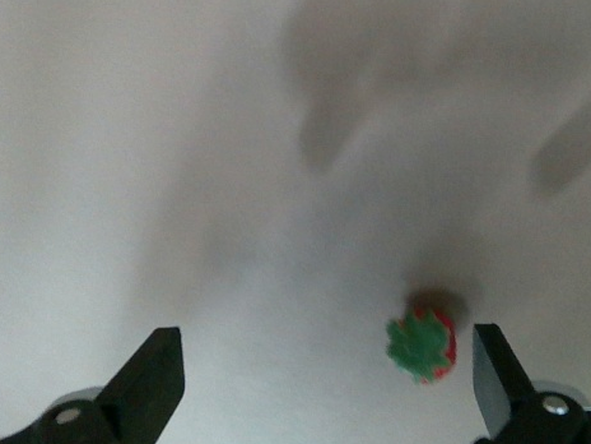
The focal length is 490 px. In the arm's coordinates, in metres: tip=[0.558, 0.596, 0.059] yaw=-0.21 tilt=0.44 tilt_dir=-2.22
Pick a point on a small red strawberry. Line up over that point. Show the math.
Small red strawberry: at (422, 347)
Going straight down, the gripper lands at: (360, 227)
Offset right in the picture ≈ 0.030 m
Offset up in the picture ≈ -0.047 m
Picture right, in the arm's axes = (cos(yaw), sin(yaw)) = (cos(-0.21), sin(-0.21)) = (0.978, -0.208)
Picture up, in the arm's axes = (-sin(yaw), cos(yaw)) = (0.208, 0.978)
Move = offset right × picture right + offset up × picture up = 0.030 × (0.978, -0.208) + (-0.047) × (0.208, 0.978) = (0.020, -0.052) m
Goal = tip + move = (0.558, 0.596) + (0.020, -0.052) = (0.578, 0.544) m
Length of the move = √(0.020² + (-0.052)²) = 0.056 m
Lined up before the move (within 0.02 m)? 0.056 ≥ 0.02, so no
